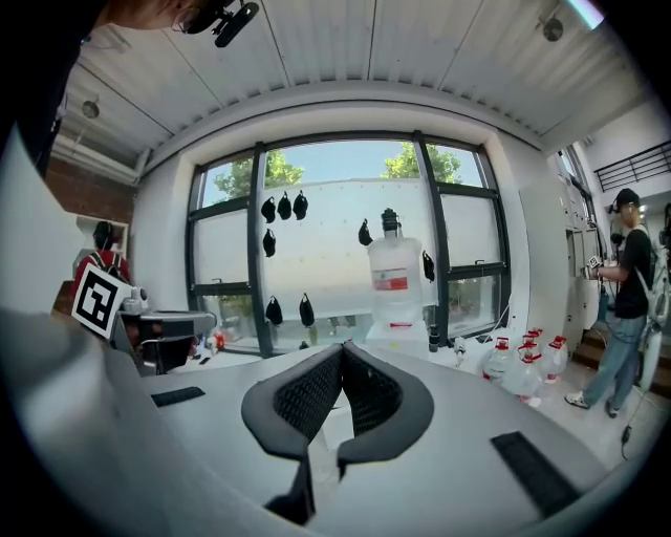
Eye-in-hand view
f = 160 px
Estimate depth: the spot at column 282, row 239.

The camera is 140 cm from the spot at column 282, row 239.

Please tell me the depth of the bottle near column 394, row 276 as seen from the camera.

About 71 cm from the camera.

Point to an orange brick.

No orange brick in view, so I can't say.

